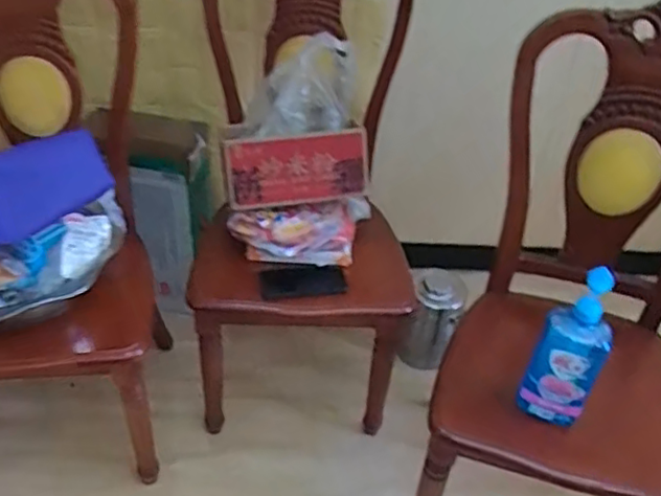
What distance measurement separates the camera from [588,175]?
118.6 cm

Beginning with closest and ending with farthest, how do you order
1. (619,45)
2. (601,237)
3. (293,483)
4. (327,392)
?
(619,45)
(601,237)
(293,483)
(327,392)

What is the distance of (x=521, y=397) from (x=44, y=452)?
101.3cm

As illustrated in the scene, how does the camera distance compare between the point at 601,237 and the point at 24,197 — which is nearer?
the point at 24,197

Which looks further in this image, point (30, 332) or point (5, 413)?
point (5, 413)

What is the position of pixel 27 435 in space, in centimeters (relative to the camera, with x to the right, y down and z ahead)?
(-67.4, 41.8, 141.9)

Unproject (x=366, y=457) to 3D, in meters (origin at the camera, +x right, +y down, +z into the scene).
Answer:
(0.080, 0.467, 1.452)

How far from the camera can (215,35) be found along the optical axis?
1.47 metres

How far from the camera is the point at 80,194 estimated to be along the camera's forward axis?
3.242ft

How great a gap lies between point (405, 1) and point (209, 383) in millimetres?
884

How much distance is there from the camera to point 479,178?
195.0 cm

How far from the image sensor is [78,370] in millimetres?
1095

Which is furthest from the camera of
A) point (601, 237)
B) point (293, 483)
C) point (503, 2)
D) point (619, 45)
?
point (503, 2)

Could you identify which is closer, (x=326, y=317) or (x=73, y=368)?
(x=73, y=368)

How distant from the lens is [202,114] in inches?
63.83

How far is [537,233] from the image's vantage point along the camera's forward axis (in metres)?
1.26

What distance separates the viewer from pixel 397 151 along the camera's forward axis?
6.529 feet

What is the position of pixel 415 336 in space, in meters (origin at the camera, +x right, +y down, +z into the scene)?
(0.207, 0.215, 1.592)

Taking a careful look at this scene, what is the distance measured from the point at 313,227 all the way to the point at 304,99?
0.24m

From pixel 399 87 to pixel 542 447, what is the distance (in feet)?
3.75

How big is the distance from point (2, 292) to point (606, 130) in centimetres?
103.9

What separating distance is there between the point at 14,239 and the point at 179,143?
25.11 inches

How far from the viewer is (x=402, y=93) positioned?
1919mm
